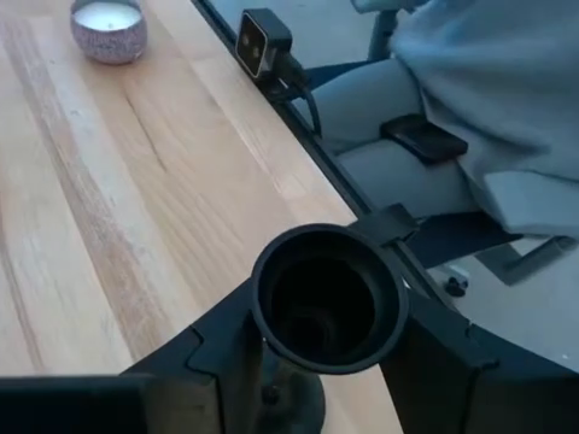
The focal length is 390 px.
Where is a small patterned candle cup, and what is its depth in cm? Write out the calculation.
Location: (107, 19)
Opposite edges: (71, 32), (146, 32)
Apparent size = 146 - 71 = 75 px
Real size ≈ 6.1 cm
Depth = focal length * real size / apparent size = 390 * 6.1 / 75 = 31.7 cm
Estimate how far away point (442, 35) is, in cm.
64.4
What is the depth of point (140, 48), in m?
0.345
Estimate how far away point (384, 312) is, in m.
0.090
